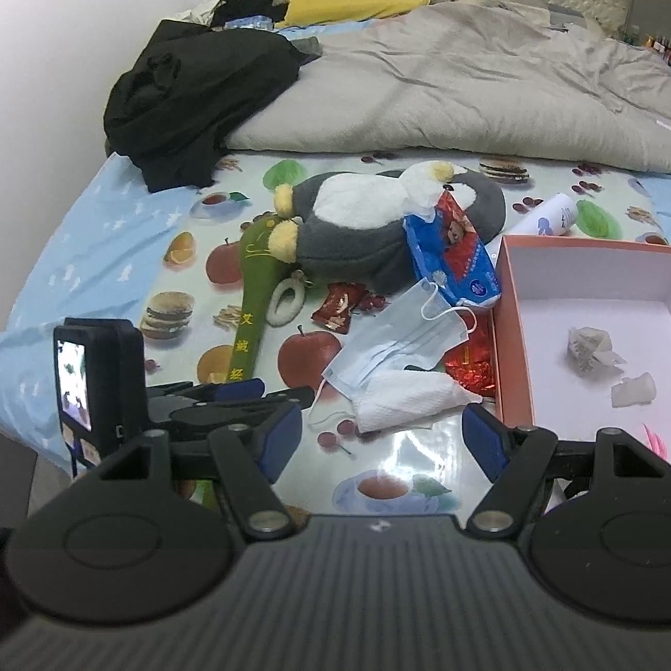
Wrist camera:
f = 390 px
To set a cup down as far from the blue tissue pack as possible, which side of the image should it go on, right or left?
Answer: left
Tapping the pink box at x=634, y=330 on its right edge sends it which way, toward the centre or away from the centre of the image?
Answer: toward the centre
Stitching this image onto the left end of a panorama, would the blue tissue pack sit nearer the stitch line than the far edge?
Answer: yes
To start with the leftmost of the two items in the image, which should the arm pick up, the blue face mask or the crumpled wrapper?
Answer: the blue face mask
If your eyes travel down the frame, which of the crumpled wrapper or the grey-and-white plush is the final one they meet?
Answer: the crumpled wrapper
